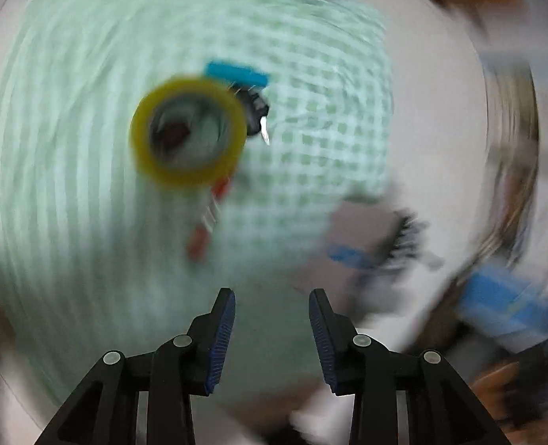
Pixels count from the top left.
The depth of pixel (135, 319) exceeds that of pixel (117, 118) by 57 mm.
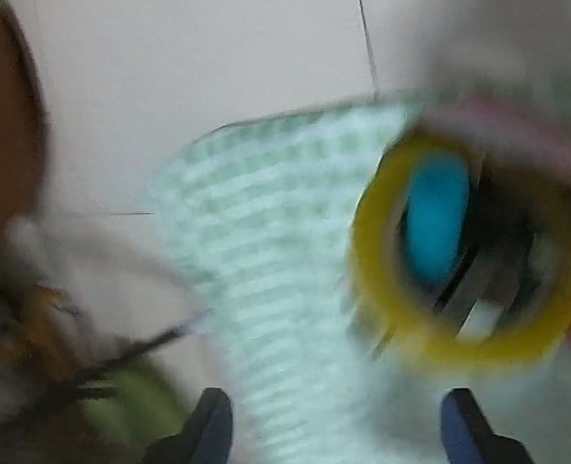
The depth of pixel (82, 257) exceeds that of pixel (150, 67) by 350 mm.
